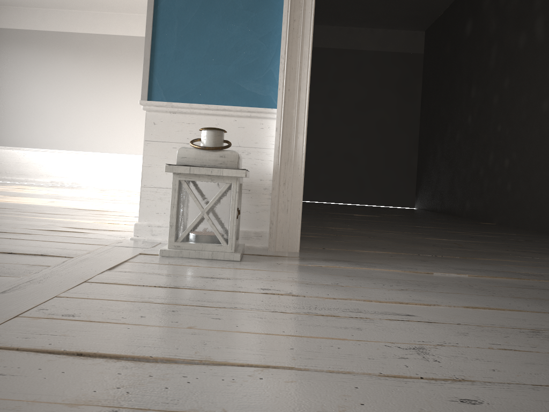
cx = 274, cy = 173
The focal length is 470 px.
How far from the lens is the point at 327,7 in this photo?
725 cm

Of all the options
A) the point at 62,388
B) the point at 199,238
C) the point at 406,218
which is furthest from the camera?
the point at 406,218

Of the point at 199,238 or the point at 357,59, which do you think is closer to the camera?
the point at 199,238

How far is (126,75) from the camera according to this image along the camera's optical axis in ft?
26.5

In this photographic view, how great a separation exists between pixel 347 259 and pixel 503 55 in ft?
13.6

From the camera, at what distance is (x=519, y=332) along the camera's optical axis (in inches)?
40.1

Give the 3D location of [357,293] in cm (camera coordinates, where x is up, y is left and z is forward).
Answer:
(-32, -22, 128)

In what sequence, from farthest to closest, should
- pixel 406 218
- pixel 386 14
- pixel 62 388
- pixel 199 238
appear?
pixel 386 14, pixel 406 218, pixel 199 238, pixel 62 388

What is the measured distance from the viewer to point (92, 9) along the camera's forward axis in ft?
26.3

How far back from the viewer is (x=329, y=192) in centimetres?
801

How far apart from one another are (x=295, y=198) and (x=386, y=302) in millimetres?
834

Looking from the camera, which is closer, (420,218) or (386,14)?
(420,218)

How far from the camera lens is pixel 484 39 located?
18.3 ft

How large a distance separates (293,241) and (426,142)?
608cm

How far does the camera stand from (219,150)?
1.71 metres

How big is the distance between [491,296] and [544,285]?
0.38m

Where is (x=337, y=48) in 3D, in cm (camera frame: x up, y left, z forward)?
(213, -107, 805)

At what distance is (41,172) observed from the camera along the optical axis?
26.5 ft

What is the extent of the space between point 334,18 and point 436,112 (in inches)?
88.1

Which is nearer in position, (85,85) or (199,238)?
(199,238)

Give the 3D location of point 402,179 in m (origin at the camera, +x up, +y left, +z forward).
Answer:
(-0.10, -2.17, 8.00)

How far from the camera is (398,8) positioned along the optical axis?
23.3 feet

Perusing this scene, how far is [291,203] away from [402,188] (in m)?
6.37
